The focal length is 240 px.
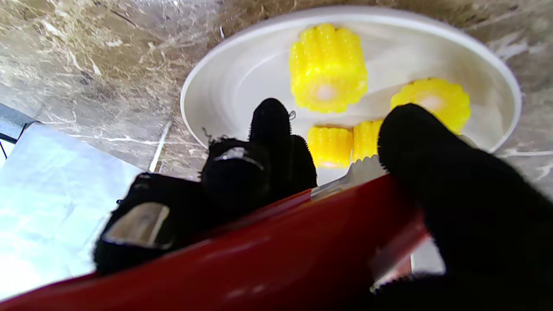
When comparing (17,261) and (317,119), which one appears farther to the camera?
(17,261)

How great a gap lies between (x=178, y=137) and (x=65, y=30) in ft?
0.586

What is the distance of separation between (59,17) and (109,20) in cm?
4.3

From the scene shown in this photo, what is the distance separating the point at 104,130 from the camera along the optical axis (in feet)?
1.208

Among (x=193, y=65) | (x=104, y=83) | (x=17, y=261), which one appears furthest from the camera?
(x=17, y=261)

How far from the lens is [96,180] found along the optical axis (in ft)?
7.469

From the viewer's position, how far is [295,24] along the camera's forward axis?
0.352ft

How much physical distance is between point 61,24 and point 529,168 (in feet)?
1.589

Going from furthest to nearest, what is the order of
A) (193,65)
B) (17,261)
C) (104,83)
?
(17,261)
(104,83)
(193,65)

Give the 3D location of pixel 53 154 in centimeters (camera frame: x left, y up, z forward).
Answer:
(235.6, -0.6, 255.1)

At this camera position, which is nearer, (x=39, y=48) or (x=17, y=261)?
(x=39, y=48)

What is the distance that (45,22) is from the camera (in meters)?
0.183

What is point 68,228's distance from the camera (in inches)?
83.18

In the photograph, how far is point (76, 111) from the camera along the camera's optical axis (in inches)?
12.83

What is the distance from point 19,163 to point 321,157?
3.713 metres

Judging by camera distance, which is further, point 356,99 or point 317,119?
point 317,119

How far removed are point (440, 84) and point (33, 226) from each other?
10.401 ft

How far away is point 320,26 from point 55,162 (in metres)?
3.303

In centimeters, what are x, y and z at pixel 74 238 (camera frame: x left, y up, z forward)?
(170.4, -74.2, 205.3)

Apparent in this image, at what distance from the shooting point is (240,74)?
196 mm

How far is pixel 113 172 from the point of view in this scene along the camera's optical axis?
2.269m

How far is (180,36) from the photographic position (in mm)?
175

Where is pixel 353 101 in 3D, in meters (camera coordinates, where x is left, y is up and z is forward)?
(-0.052, 0.033, 0.145)
